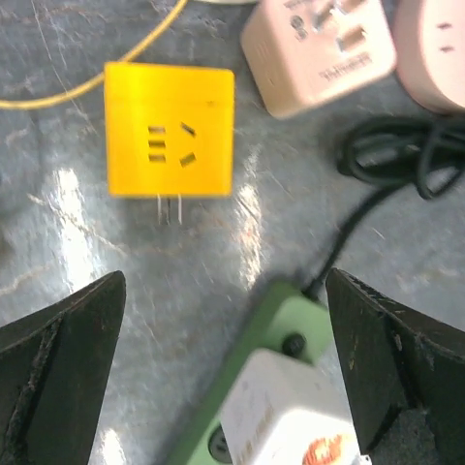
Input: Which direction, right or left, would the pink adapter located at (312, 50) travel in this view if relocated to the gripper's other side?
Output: Left
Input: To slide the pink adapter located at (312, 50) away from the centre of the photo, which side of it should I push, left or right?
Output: Left
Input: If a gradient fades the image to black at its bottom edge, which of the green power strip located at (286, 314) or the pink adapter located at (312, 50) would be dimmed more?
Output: The green power strip
